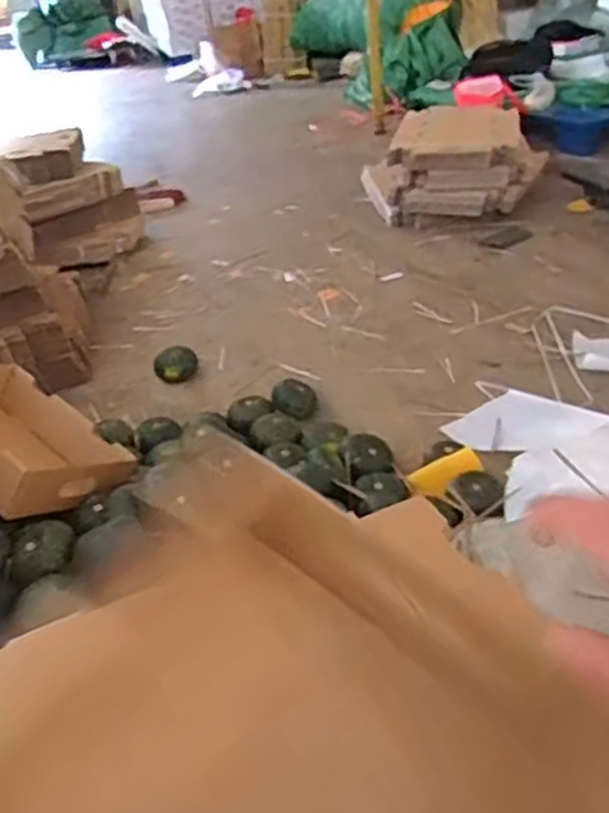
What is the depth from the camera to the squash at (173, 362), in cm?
176.7
